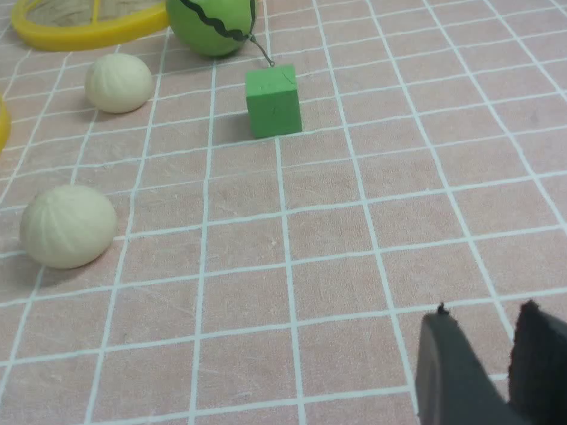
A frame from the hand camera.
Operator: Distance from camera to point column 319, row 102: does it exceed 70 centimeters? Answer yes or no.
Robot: No
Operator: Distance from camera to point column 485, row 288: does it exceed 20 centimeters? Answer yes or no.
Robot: Yes
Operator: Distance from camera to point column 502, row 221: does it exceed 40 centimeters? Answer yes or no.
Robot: No
